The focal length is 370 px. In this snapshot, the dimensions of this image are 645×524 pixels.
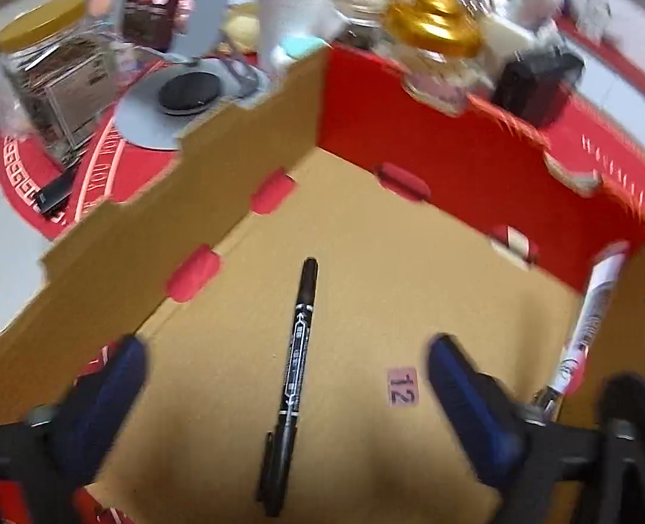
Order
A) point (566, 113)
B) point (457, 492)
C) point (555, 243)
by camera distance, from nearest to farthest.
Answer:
point (457, 492) → point (555, 243) → point (566, 113)

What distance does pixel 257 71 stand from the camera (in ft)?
1.011

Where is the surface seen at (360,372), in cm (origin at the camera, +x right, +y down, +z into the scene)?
(2.1, 5.8, 18.7)

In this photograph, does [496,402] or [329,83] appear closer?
[496,402]

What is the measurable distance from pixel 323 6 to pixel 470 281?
257 mm

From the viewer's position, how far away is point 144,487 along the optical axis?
0.463 feet

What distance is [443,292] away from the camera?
21.7 centimetres

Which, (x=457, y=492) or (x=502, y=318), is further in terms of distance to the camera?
(x=502, y=318)

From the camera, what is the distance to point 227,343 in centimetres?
18.9

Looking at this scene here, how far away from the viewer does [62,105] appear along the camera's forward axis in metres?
0.274

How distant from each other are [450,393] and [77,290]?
5.79 inches

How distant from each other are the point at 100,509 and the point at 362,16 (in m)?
0.417

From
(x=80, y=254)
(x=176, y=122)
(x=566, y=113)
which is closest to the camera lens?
(x=80, y=254)

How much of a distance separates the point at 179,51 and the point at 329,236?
16.6 cm

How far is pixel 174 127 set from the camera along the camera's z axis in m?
0.272

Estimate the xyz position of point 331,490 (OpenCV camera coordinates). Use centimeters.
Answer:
(0.7, 11.1, 15.3)

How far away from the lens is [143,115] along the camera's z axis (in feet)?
0.916

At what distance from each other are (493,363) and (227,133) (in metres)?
0.195

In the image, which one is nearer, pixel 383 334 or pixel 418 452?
pixel 418 452

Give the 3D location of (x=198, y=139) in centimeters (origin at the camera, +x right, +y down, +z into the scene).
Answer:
(-5.6, -5.6, 15.3)

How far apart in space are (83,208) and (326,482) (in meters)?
0.242

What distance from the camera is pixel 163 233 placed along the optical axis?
16.6cm

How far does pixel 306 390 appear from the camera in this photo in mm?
180
